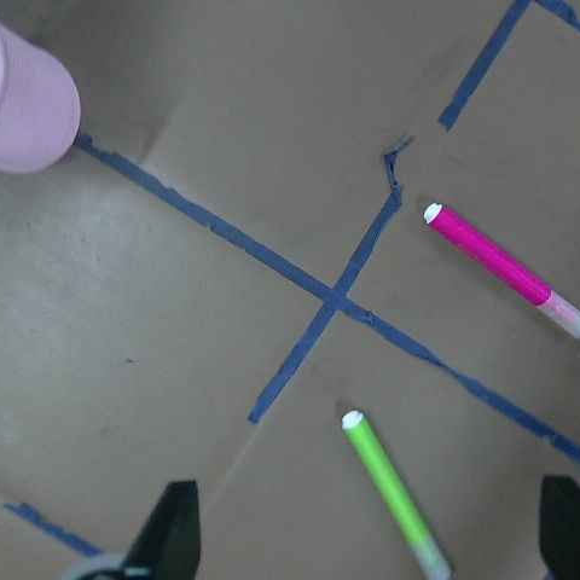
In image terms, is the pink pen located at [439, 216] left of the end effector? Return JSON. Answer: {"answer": false}
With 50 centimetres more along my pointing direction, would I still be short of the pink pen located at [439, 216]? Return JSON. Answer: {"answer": false}
